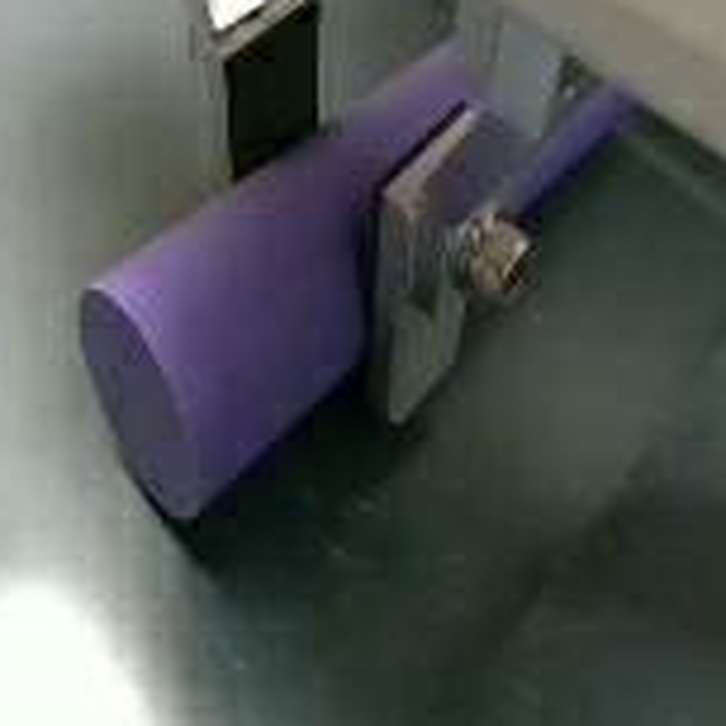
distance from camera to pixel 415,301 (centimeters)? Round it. 12cm
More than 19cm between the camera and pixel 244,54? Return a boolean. false
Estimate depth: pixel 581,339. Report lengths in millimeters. 169mm
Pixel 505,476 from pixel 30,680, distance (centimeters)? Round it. 9cm
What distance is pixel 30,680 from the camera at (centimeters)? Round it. 11cm
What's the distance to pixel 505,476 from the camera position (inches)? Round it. 6in
